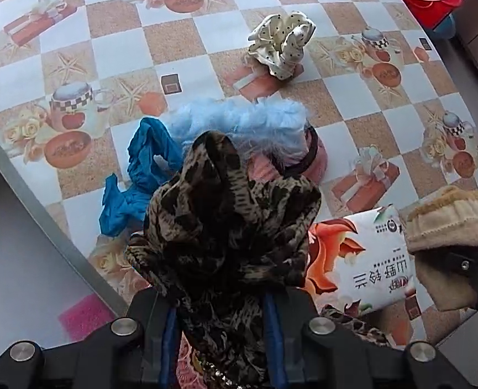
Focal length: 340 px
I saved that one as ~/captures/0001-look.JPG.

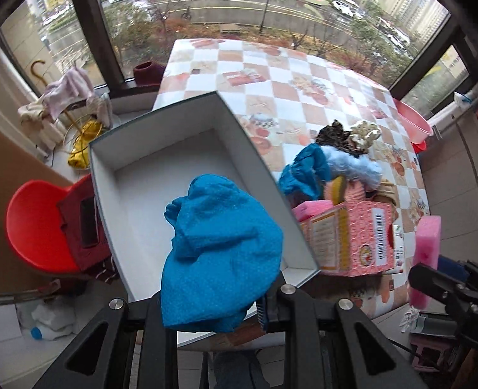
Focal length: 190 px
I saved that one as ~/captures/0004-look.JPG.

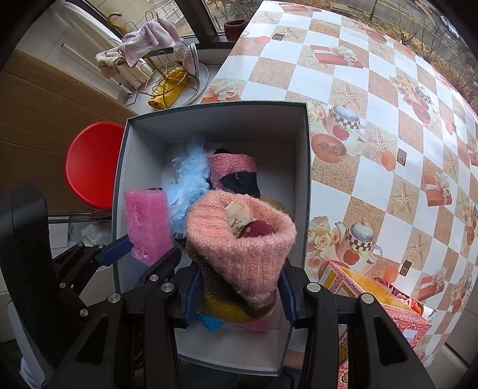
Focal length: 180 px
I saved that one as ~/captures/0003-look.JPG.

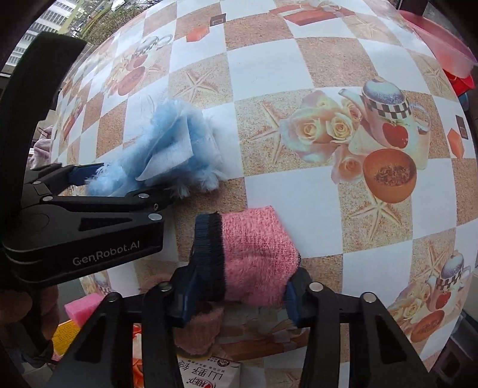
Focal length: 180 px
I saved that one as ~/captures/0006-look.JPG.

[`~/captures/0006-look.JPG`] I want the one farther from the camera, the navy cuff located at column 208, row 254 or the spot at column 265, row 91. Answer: The spot at column 265, row 91, it's more distant.
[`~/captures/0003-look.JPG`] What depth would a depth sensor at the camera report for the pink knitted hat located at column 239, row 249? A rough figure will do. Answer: Approximately 75 mm.
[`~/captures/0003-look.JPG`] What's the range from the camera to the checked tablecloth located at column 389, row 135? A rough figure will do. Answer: It's 207 mm away.
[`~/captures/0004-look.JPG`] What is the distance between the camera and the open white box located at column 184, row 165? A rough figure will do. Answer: Estimated at 318 mm.
